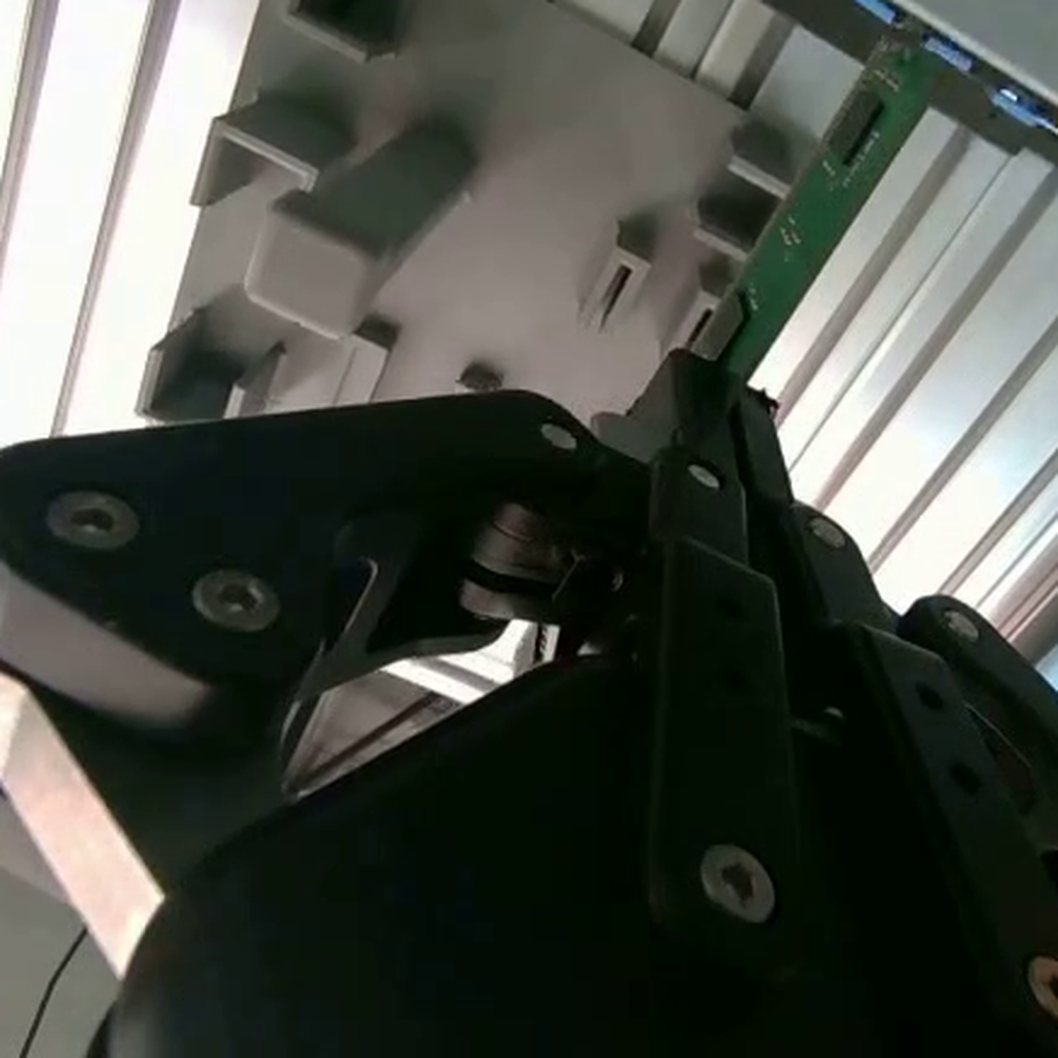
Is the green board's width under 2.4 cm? yep
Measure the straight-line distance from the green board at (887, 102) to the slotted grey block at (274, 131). 24.8 cm or so.
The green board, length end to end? 5.9 cm or so.
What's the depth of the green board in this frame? It's roughly 15.6 cm from the lens.
